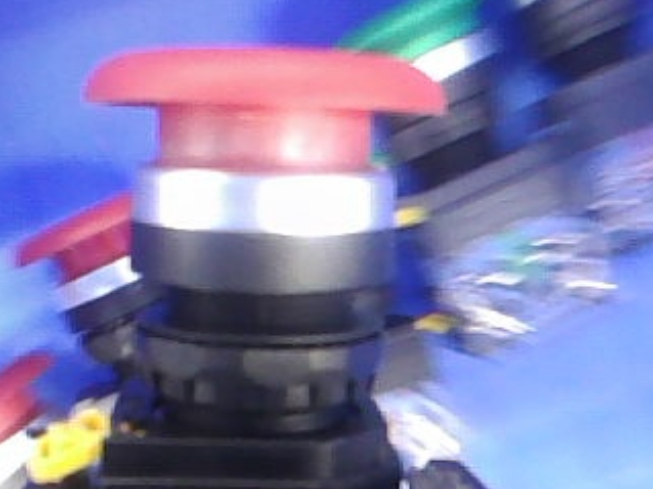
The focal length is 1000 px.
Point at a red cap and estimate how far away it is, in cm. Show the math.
Position in the image: (240, 107)
Edge pixels: (266, 48), (266, 168)
Size in the image = 168 - 48 = 120 px
Physical size ≈ 1.2 cm
Depth = focal length × physical size / size in the image = 1000 × 1.2 / 120 = 10.0 cm
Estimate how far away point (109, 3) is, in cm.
24.2
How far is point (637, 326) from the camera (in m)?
0.273
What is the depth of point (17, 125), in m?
0.261
